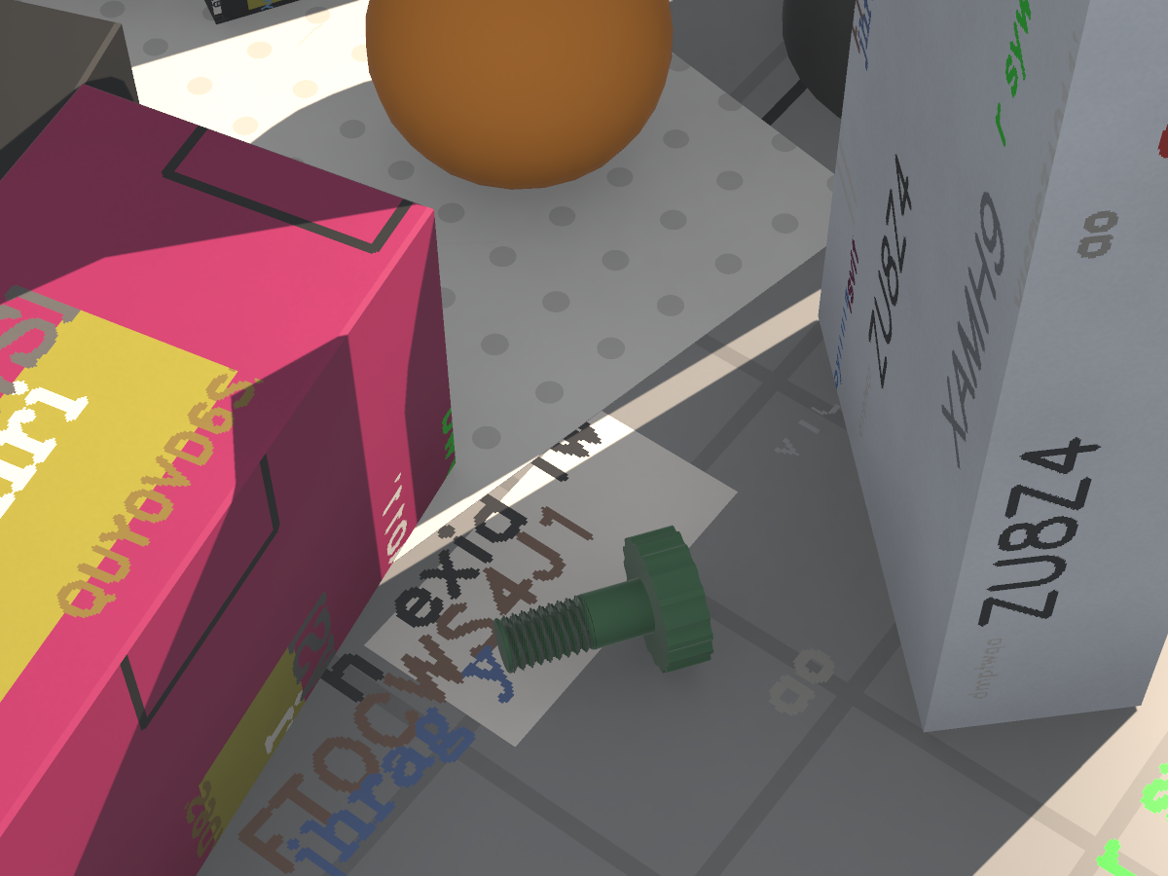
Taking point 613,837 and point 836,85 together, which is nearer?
point 613,837

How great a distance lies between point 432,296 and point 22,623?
94 millimetres

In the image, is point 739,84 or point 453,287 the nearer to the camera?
point 453,287

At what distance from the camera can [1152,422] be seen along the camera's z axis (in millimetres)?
326

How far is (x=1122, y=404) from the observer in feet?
1.05

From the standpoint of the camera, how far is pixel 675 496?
1.381 ft

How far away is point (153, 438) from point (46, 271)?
1.51 inches

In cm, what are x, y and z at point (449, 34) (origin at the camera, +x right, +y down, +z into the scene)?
(-2.5, -7.4, 42.6)

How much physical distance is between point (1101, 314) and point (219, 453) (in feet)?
0.42

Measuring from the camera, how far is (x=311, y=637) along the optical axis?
0.39 m

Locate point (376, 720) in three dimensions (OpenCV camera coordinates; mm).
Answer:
(-35, 48, 394)

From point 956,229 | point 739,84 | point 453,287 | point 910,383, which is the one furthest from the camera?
point 739,84

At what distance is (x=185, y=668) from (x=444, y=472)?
90 mm

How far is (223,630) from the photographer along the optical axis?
34.9cm

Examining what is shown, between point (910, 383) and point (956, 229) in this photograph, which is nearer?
point (956, 229)

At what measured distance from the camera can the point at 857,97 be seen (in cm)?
38.6

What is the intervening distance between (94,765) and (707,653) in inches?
4.34

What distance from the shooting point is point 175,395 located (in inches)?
13.62

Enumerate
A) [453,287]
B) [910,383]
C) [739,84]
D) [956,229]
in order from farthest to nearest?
[739,84]
[453,287]
[910,383]
[956,229]

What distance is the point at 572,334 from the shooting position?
0.44 m

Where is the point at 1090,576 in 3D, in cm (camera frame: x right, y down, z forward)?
(7.8, 2.1, 35.7)

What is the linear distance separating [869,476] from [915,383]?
0.05 meters

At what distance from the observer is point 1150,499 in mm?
342
